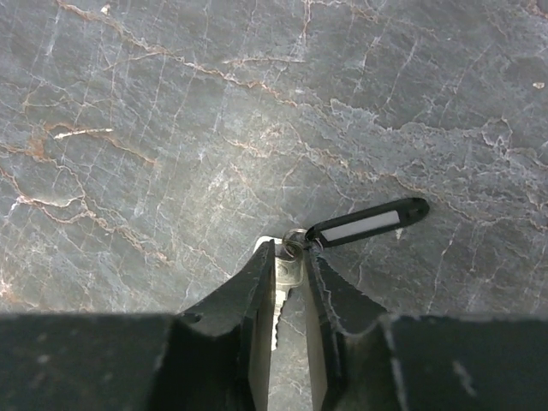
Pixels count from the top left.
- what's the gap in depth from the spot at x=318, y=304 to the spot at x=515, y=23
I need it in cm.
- 4.7 centimetres
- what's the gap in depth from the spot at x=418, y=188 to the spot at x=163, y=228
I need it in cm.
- 3.1 centimetres
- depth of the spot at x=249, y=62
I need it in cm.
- 16.1 centimetres
